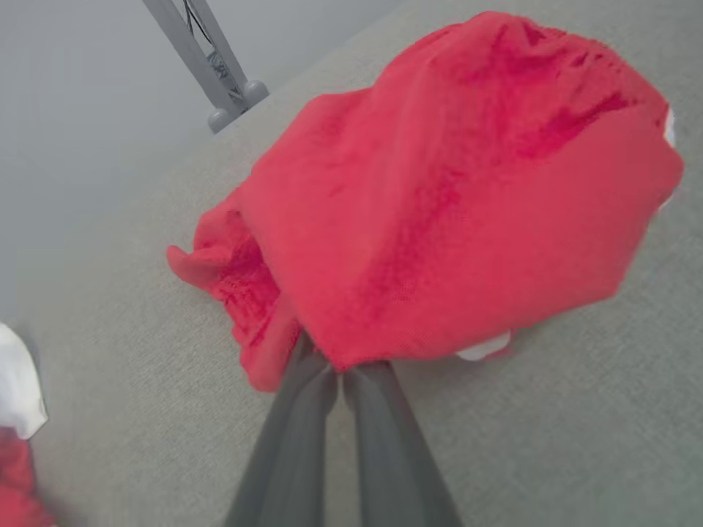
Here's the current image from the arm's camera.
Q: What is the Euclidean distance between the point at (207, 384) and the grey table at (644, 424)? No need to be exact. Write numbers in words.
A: twenty-two centimetres
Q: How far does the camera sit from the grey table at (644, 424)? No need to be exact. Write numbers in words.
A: fifteen centimetres
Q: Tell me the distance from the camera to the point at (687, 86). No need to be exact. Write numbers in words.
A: twenty-three centimetres
